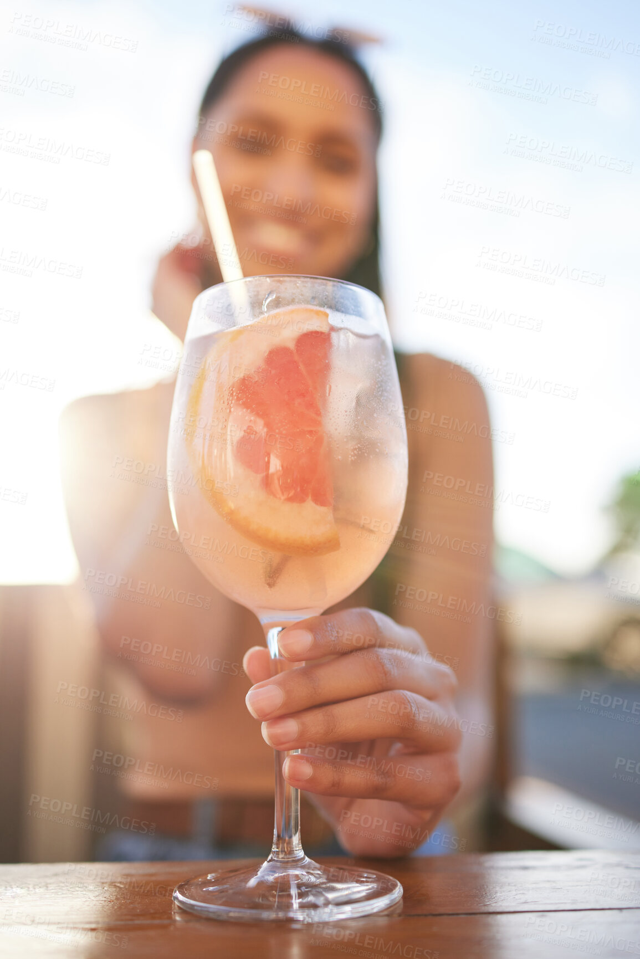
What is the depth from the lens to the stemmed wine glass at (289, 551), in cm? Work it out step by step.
Opposite edges: (289, 278), (289, 920)
Actual span across the line of sight ≈ 23.0 cm
Apparent span = 920 - 278 = 642 px
Focal length ≈ 1240 px
Depth = focal length * actual span / apparent span = 1240 * 23.0 / 642 = 44.4 cm
